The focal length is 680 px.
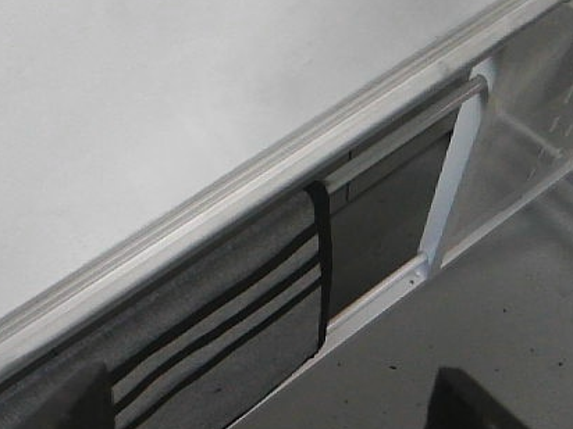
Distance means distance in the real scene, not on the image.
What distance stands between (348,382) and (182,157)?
2.816ft

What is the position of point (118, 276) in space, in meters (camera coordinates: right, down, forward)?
(-0.067, 0.025, 0.272)

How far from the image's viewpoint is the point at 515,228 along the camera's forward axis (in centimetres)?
120.0

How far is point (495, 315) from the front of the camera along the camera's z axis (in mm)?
1119

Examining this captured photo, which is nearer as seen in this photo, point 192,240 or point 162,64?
point 162,64

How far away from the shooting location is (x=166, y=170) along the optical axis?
269 mm

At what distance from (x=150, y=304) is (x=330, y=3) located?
191 millimetres

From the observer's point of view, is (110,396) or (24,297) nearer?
(110,396)

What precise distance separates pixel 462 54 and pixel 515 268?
0.905 meters

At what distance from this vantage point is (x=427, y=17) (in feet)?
1.021

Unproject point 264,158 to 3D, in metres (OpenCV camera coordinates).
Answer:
(-0.009, -0.024, 0.293)

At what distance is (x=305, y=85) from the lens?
11.40 inches

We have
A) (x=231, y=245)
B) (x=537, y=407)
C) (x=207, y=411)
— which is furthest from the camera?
(x=537, y=407)

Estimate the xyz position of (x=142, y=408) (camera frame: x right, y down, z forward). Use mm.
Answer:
(-94, 127, 445)

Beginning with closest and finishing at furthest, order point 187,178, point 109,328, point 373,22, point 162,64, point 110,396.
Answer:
point 110,396
point 162,64
point 187,178
point 373,22
point 109,328

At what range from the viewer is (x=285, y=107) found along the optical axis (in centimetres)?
28.8

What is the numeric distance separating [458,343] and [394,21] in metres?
0.876

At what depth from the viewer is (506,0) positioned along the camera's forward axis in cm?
33.2

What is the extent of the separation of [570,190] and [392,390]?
49.2 cm

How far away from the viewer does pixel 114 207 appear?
0.263 metres

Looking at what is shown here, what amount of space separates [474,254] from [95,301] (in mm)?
990

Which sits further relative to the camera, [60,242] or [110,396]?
[60,242]

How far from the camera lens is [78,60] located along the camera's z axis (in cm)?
23.8
